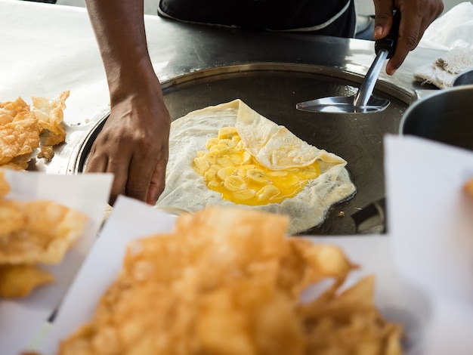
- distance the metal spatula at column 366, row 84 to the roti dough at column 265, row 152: 16.1 centimetres.
